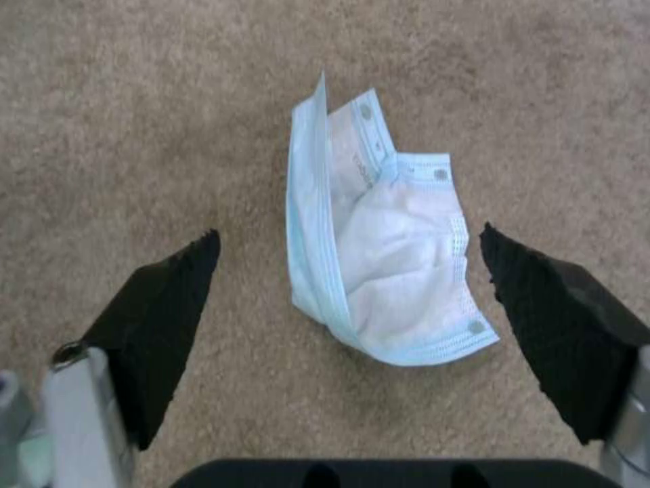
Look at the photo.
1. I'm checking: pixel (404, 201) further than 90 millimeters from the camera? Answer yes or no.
yes
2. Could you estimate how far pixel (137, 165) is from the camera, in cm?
It's about 18.3 centimeters away.
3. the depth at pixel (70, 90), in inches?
Roughly 7.9 inches from the viewpoint.
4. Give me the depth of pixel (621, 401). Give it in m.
Looks like 0.071 meters.
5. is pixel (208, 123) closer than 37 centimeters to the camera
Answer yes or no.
yes
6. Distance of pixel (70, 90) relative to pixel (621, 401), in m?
Looks like 0.273 meters.
